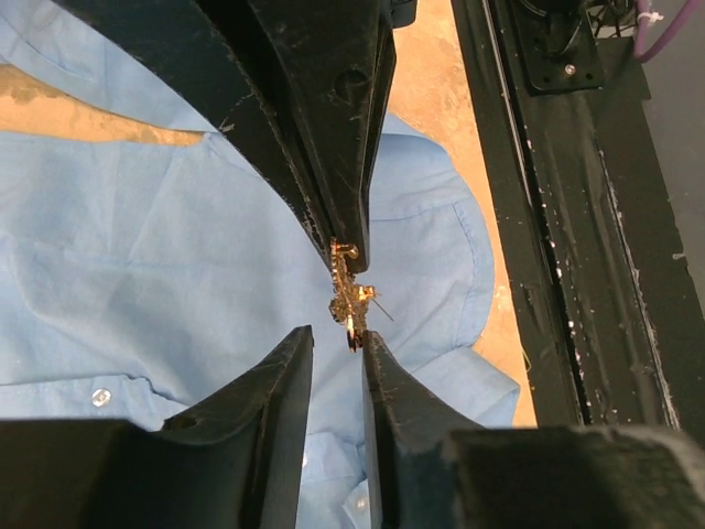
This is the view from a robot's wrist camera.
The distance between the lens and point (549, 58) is 38.0 centimetres.
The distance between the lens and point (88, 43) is 31.6 centimetres.
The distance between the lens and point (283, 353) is 11.7 centimetres.
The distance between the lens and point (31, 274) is 29.1 centimetres.
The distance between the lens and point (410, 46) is 38.3 centimetres.
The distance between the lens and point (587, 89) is 38.0 centimetres.
